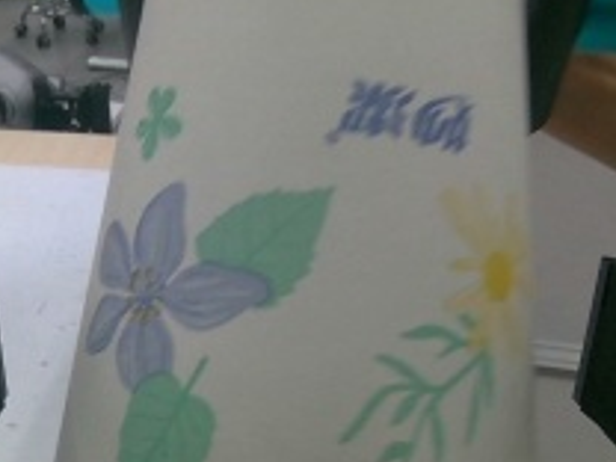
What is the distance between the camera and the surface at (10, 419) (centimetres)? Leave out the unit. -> 28.4
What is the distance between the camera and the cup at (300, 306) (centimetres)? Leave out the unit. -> 7.4
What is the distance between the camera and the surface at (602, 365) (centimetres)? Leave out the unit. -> 9.7
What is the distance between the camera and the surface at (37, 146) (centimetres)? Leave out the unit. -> 56.9
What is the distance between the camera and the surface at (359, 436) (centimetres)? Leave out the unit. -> 7.7
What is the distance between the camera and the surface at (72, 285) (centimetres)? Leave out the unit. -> 38.0
